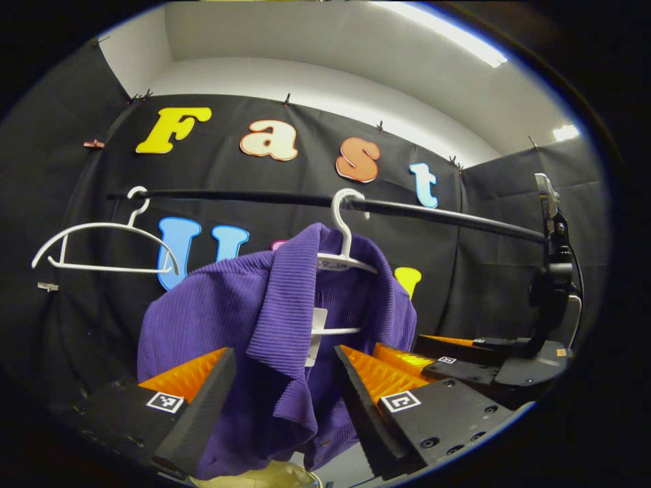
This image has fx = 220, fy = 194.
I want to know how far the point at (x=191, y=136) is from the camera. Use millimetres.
It's 655 mm away.
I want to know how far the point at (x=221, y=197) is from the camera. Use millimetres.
It's 264 mm away.
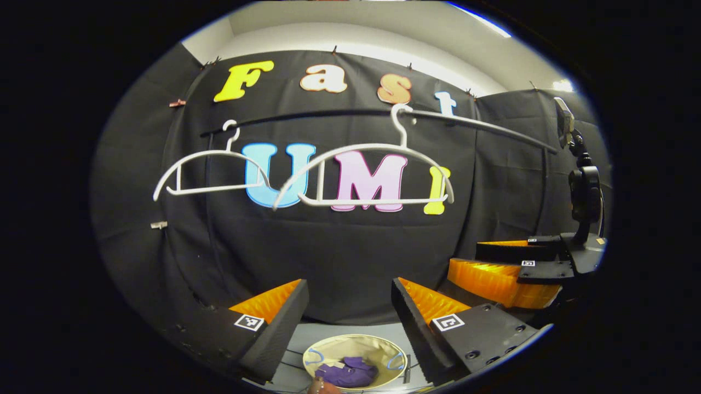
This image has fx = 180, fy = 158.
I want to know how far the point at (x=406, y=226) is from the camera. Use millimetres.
It's 764 mm away.
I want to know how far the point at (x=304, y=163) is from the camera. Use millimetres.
It's 672 mm away.
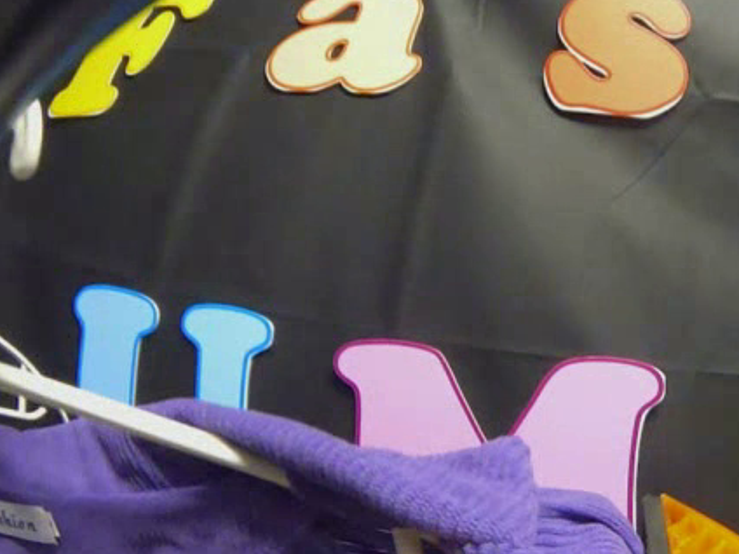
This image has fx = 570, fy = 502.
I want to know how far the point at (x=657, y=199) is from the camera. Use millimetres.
It's 587 mm away.
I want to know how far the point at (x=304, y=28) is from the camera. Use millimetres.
It's 770 mm away.
